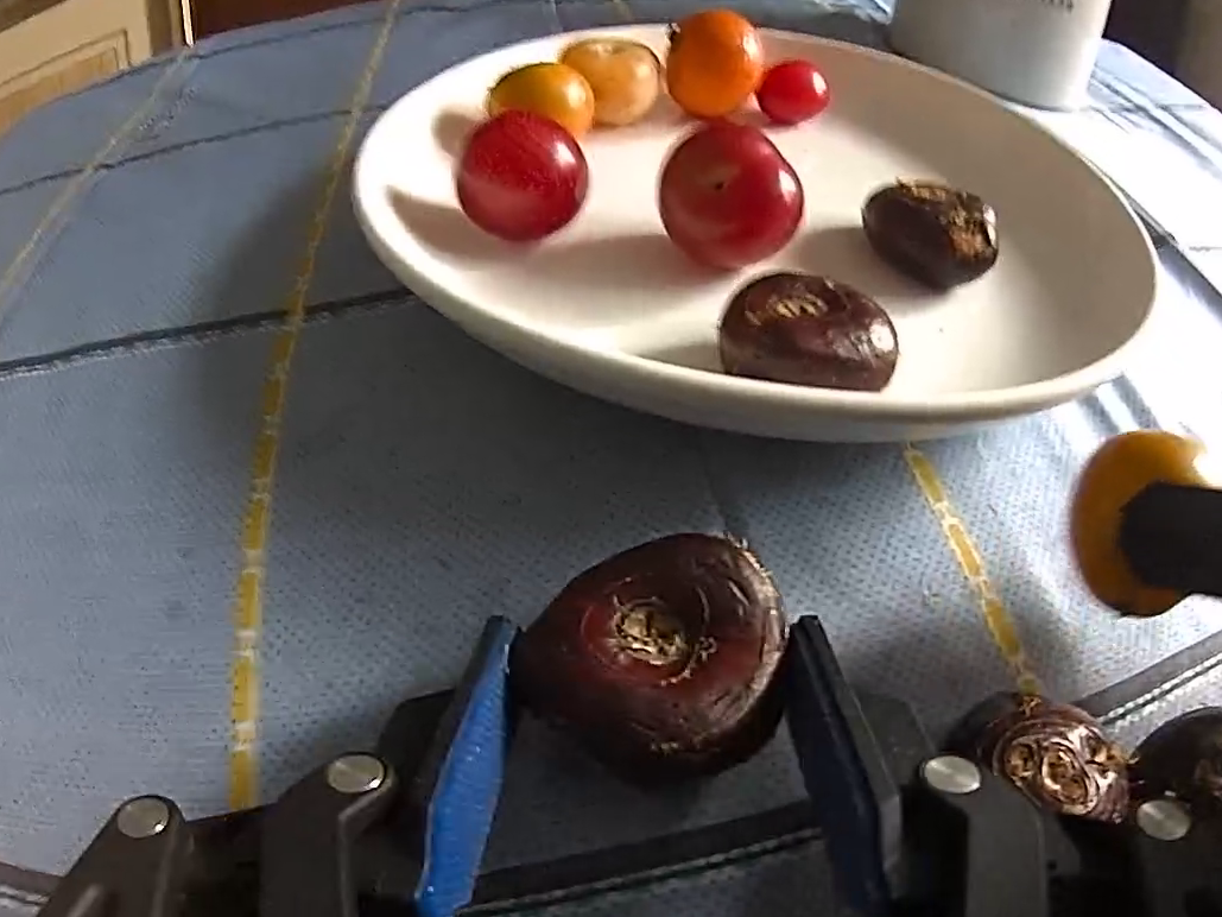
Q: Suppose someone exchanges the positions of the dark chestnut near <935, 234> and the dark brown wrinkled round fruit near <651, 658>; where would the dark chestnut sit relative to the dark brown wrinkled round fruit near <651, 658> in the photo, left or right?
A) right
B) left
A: B
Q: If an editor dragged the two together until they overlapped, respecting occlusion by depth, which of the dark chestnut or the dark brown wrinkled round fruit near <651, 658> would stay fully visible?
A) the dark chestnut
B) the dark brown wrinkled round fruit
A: B
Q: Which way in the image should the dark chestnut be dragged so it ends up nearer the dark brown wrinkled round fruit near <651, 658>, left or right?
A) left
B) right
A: A
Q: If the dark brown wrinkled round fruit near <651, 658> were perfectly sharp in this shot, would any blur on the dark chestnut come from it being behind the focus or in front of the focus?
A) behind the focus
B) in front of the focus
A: A
